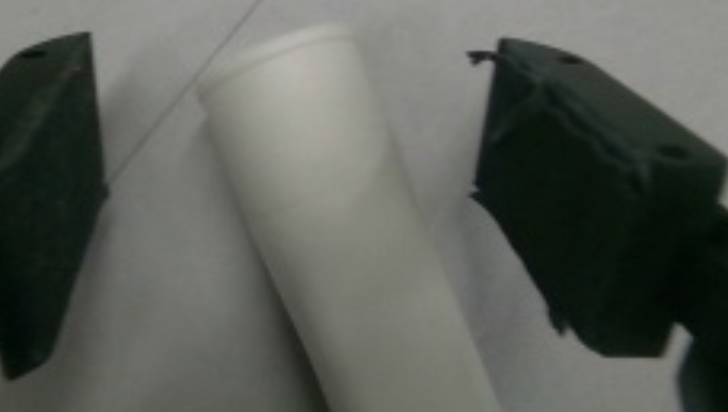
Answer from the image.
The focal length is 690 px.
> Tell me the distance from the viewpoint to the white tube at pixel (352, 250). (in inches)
Somewhere near 3.5in.
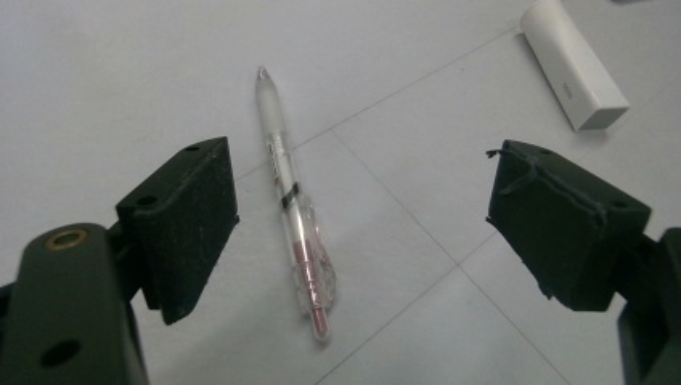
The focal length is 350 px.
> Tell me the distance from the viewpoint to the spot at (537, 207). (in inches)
Somewhere near 3.3in.
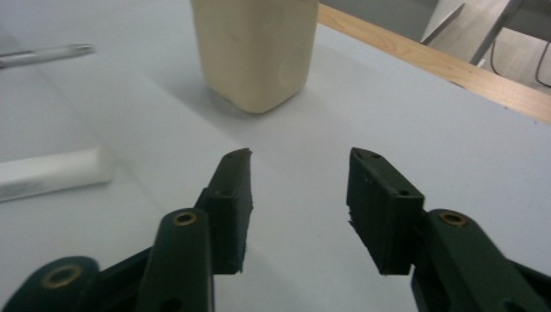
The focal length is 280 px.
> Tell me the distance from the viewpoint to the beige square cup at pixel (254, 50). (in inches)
Somewhere near 7.7in.
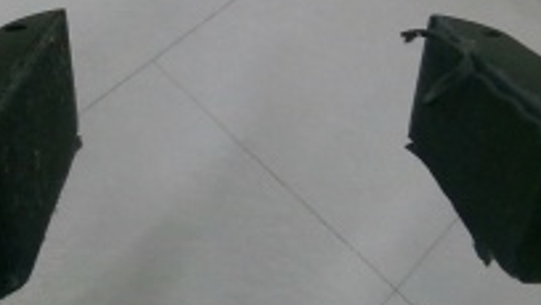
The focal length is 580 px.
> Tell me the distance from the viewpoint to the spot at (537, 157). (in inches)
Somewhere near 3.2in.
